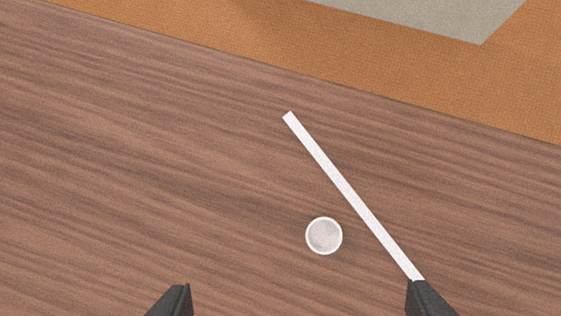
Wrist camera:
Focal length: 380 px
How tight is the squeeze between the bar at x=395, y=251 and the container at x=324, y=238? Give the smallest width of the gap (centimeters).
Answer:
2.2cm
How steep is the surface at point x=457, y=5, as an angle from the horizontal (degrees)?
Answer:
90 deg
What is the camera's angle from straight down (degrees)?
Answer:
11 deg
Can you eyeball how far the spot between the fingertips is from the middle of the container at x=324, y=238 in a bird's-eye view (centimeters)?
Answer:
2.4cm
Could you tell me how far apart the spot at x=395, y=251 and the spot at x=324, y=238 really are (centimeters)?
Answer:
7.2cm
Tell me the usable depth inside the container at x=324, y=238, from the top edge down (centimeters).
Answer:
1.4cm
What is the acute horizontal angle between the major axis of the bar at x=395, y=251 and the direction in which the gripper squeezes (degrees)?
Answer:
52 deg
